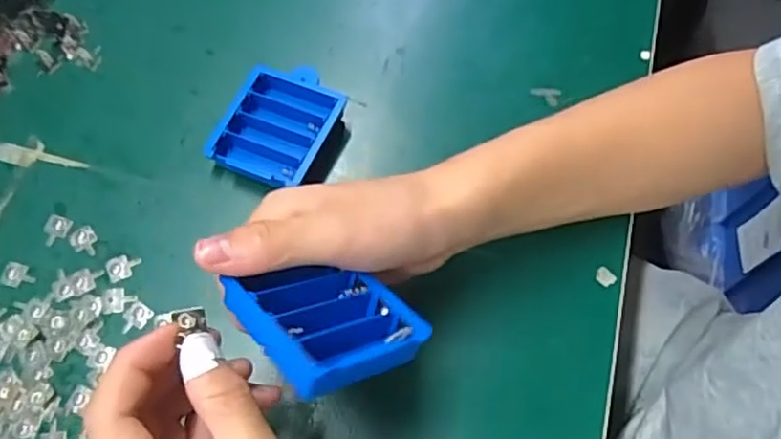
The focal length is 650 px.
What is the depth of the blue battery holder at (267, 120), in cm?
40.1
